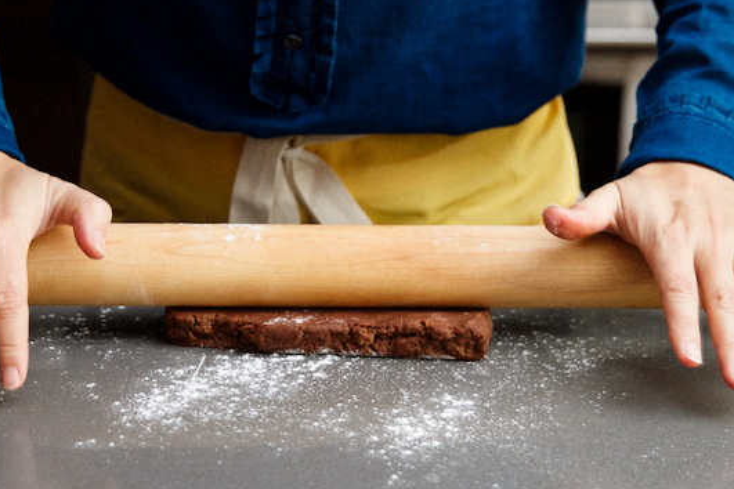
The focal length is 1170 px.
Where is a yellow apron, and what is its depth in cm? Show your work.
Pixel: (362, 163)
Edges: (85, 159), (578, 176)
Apparent size = sqrt((578 - 85)**2 + (176 - 159)**2) = 493 px
Actual size ~ 35.8 cm
Depth = focal length * actual size / apparent size = 1170 * 35.8 / 493 = 85.0 cm
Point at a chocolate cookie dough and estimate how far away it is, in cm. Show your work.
Pixel: (335, 330)
Edges: (166, 325), (490, 336)
Apparent size = sqrt((490 - 166)**2 + (336 - 325)**2) = 324 px
Actual size ~ 18.8 cm
Depth = focal length * actual size / apparent size = 1170 * 18.8 / 324 = 67.9 cm
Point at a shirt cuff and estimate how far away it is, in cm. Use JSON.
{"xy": [697, 140], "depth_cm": 70.3}
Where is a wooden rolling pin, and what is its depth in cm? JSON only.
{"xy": [331, 267], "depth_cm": 69.5}
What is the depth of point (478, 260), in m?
0.697
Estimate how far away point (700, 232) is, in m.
0.661
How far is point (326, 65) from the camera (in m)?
0.759
